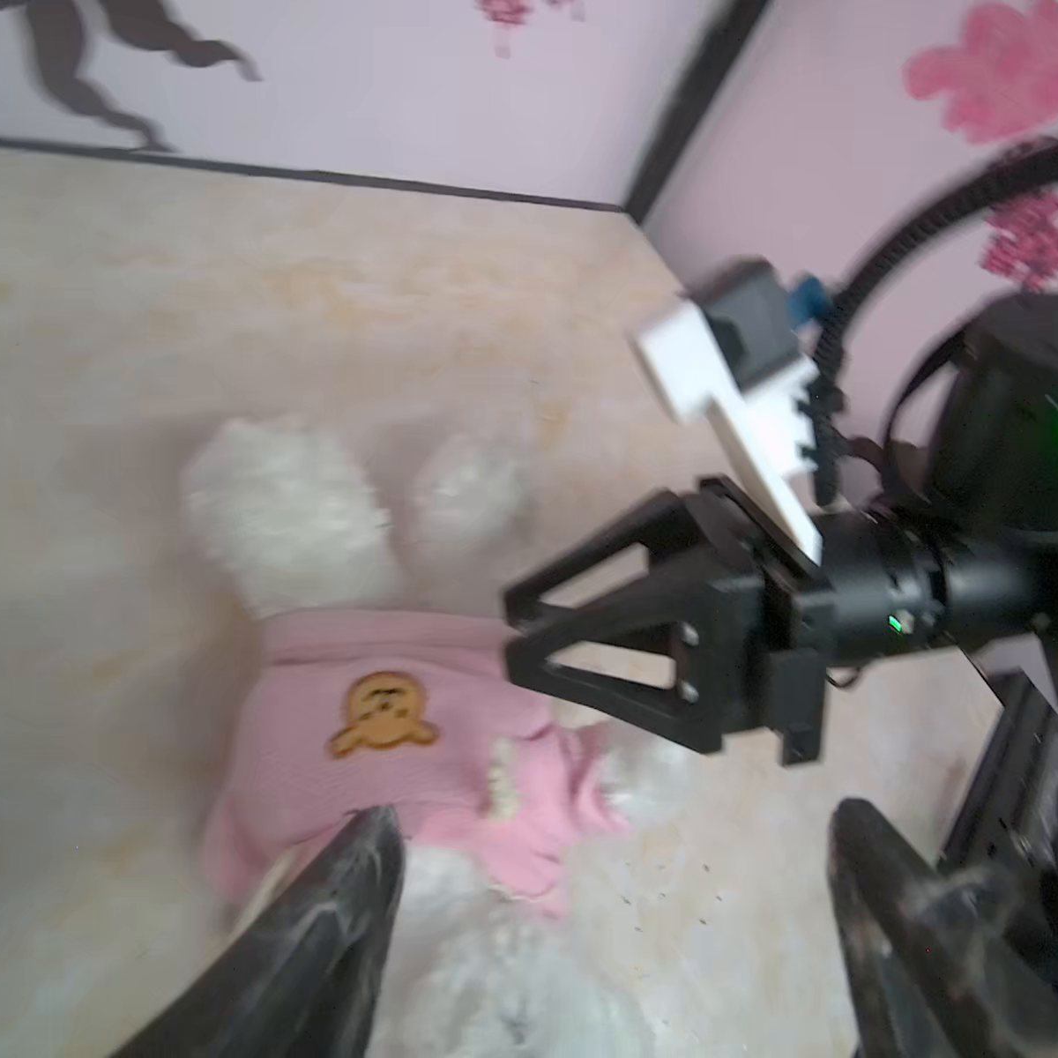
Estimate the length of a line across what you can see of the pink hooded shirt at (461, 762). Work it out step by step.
True size ~ 14.0 cm
Endpoints: (231, 754), (599, 767)
Apparent size = sqrt((599 - 231)**2 + (767 - 754)**2) = 368 px
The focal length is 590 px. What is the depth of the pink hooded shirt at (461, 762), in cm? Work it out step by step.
Depth = focal length * true size / apparent size = 590 * 14.0 / 368 = 22.4 cm
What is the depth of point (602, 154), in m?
0.753
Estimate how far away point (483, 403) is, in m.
0.469
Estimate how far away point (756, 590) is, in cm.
18.2
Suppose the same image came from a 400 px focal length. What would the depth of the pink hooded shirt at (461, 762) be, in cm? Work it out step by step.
Depth = focal length * true size / apparent size = 400 * 14.0 / 368 = 15.2 cm
